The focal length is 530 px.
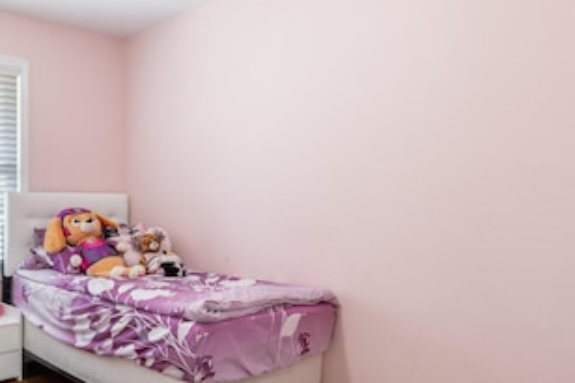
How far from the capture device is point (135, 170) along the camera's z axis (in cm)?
409

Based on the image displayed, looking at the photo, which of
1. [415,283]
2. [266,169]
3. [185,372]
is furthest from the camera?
[266,169]

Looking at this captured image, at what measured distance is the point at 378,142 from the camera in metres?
2.80

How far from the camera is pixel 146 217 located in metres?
3.99

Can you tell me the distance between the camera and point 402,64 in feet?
8.93

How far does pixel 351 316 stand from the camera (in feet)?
9.44

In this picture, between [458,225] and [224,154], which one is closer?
[458,225]

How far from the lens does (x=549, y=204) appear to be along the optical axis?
236 cm

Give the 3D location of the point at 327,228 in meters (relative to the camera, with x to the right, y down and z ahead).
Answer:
(0.19, 0.20, 2.96)

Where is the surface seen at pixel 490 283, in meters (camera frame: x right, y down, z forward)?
(0.81, 0.38, 2.48)

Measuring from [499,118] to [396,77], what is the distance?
50 cm

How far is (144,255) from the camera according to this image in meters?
3.39

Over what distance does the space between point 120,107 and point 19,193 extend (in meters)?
1.16

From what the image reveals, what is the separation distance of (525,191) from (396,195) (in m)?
0.53

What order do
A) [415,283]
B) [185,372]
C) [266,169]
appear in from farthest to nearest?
[266,169], [415,283], [185,372]

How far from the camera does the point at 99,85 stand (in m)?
4.03

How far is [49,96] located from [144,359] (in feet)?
7.47

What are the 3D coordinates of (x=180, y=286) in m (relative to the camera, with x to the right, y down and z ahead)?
(-0.59, 0.51, 2.80)

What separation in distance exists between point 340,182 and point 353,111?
373 mm

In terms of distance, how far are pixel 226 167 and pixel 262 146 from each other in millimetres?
327

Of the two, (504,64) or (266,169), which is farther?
(266,169)

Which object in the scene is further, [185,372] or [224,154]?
[224,154]

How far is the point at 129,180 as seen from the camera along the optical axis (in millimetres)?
4143
